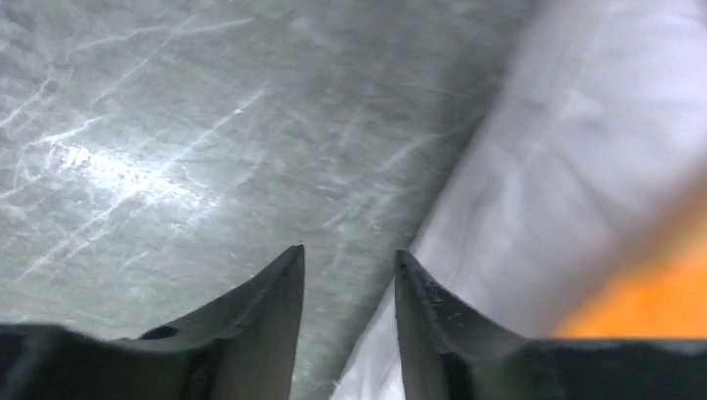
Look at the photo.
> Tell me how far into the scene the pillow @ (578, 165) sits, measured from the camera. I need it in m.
0.156 meters from the camera.
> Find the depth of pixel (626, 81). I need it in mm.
147 millimeters or so.
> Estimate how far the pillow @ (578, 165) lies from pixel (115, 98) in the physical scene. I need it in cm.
Approximately 24.3 centimeters.
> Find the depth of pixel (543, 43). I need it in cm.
Roughly 17.2 centimeters from the viewpoint.
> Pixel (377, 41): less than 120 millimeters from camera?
no
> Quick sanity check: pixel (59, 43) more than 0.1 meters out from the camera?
yes
